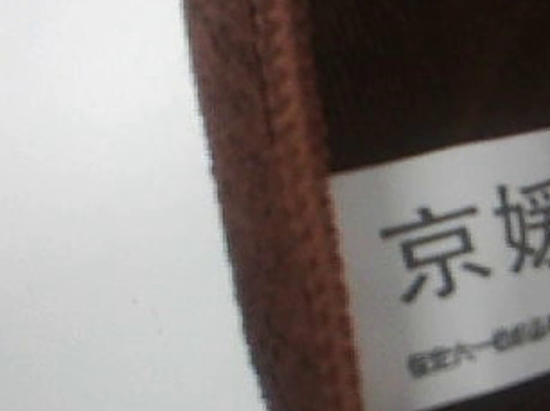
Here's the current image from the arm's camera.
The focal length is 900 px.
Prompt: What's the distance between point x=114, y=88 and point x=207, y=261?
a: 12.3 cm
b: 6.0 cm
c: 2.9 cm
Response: c

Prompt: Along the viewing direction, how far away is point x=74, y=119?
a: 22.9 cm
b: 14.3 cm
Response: b

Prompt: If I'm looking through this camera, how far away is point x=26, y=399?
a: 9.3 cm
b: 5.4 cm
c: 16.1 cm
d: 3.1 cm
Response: c

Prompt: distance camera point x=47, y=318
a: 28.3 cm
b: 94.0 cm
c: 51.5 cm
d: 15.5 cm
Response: d

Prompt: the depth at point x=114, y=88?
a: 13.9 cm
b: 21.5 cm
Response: a

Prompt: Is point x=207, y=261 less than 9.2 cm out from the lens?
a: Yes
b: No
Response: b

